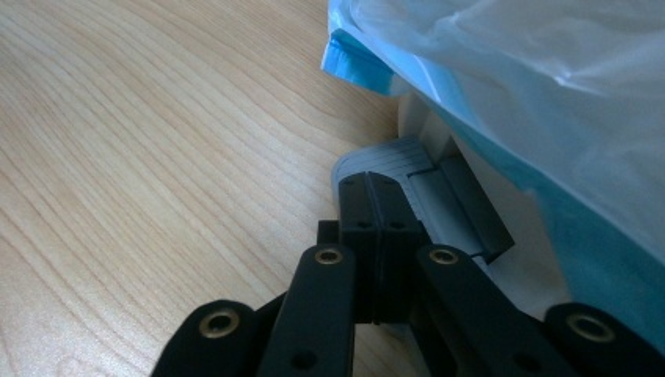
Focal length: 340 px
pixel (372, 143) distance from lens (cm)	15.2
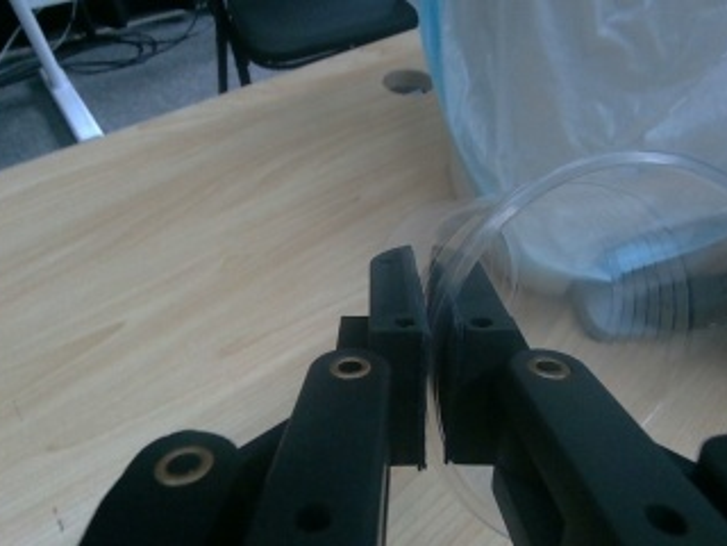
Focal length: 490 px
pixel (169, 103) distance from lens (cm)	155.1
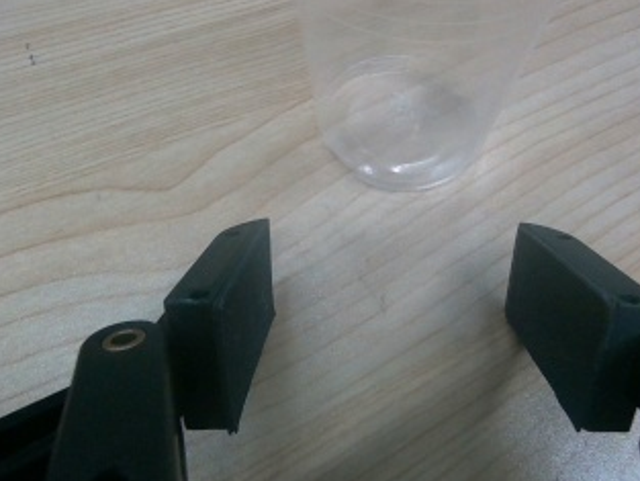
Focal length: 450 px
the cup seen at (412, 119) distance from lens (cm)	10.4
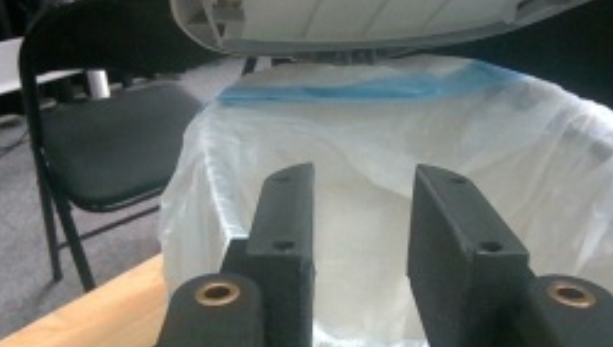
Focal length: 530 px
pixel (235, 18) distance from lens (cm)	21.2
